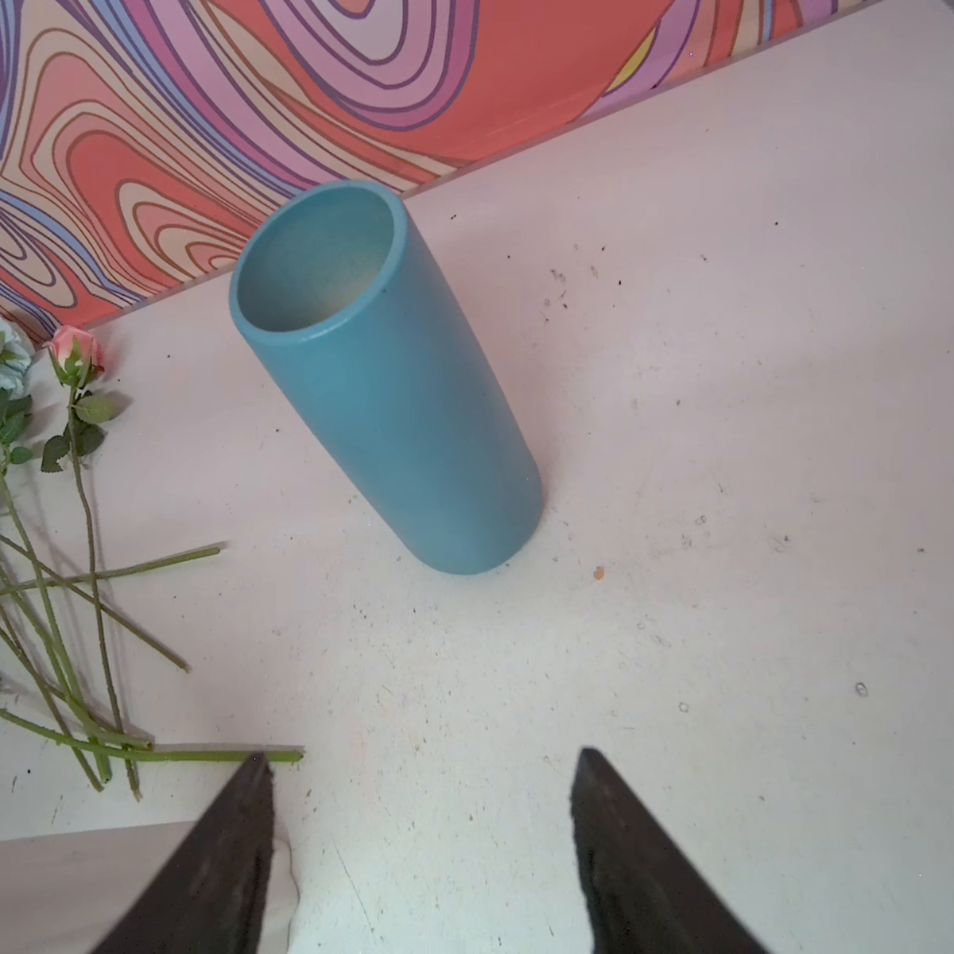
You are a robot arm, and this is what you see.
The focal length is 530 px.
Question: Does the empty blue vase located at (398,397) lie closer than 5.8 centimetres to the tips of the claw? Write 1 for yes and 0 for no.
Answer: 0

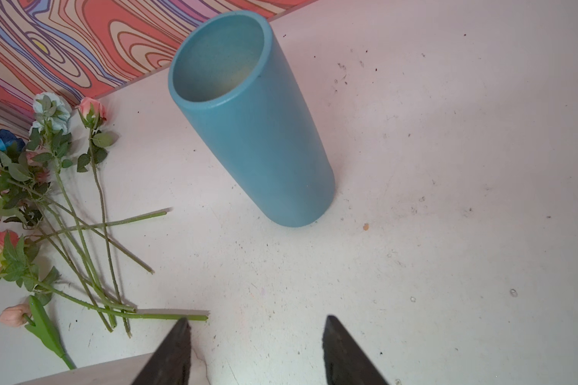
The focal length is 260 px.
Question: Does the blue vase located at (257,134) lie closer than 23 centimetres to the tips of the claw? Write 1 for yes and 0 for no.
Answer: 1

